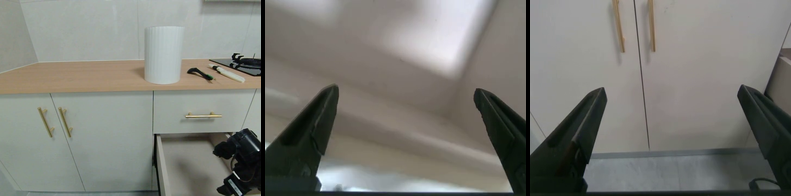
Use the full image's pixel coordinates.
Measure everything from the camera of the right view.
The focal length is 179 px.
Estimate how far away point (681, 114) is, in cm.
64.2
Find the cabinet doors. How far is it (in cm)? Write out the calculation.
Location: (704, 71)
Endpoints: (642, 75), (769, 75)
Span in the image = 769 - 642 = 127 px
True span ≈ 40.1 cm
Depth = focal length · true span / span in the image = 179 · 40.1 / 127 = 56.5 cm
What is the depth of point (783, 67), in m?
0.51
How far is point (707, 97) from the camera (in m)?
0.60
